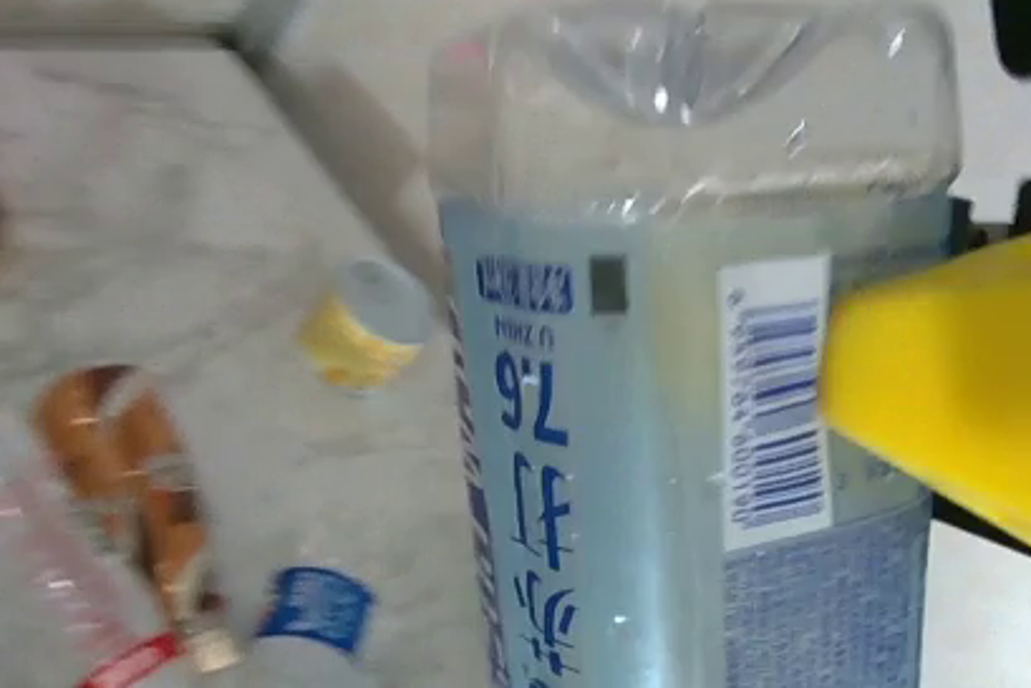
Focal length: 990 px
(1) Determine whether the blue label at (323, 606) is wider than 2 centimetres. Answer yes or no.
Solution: Yes.
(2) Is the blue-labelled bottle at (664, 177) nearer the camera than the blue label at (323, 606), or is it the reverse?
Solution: The blue-labelled bottle.
